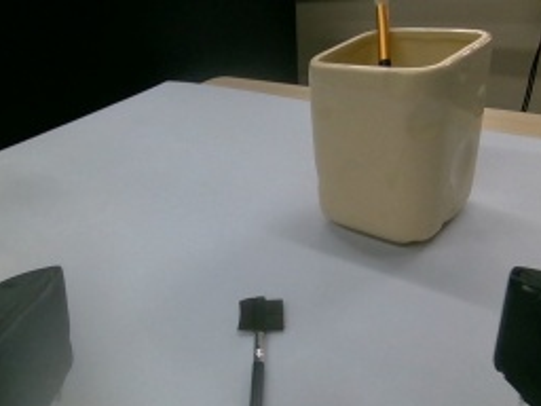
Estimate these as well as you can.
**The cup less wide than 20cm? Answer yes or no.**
Yes.

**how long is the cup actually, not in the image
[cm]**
It comes to about 13.7cm.

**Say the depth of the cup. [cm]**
Somewhere near 23.7cm.

